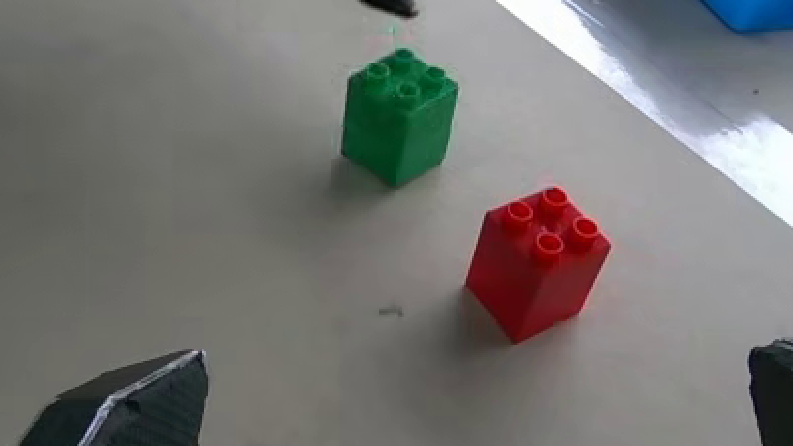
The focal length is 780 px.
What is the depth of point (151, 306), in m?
0.25
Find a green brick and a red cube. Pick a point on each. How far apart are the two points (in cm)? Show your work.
Green brick: at (401, 102), depth ≈ 27.5 cm
Red cube: at (542, 250), depth ≈ 23.8 cm
Difference across the image ≈ 7.0 cm
Depth difference = 27.5 − 23.8 = 3.7 cm
Total distance = √(difference across the image² + depth difference²) = √(7.0² + 3.7²) = 7.9 cm
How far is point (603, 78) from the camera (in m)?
0.37
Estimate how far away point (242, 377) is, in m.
0.24
